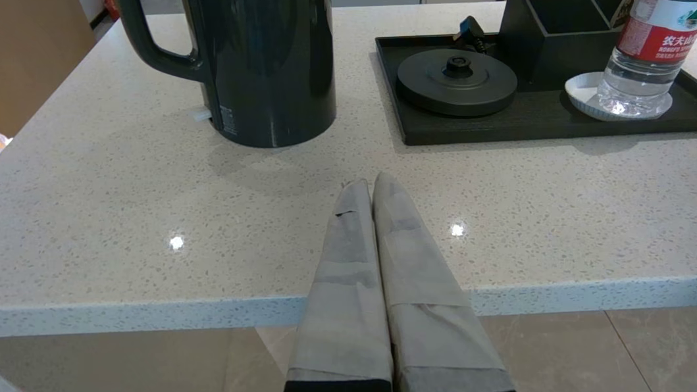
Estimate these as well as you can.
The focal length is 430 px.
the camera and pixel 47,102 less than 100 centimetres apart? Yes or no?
Yes

